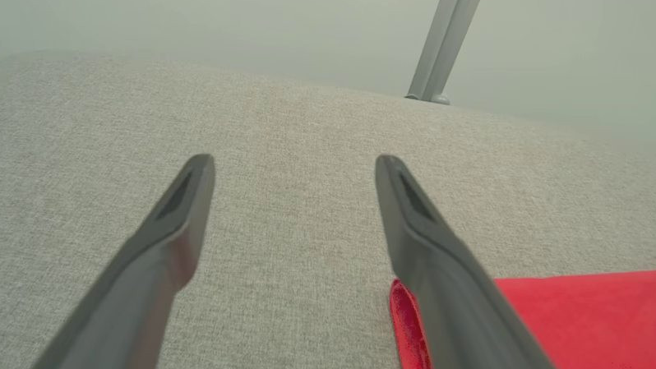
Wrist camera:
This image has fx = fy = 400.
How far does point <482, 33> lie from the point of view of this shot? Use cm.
Point <482, 33> sits about 70.5 cm away.
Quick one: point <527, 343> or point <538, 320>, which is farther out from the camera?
Point <538, 320>, by depth.
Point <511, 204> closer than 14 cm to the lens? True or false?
false
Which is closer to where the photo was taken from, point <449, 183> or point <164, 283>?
I'd say point <164, 283>.
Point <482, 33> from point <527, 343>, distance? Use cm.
Estimated: 73.9 cm.
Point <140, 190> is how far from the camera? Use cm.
The depth is 25.0 cm.
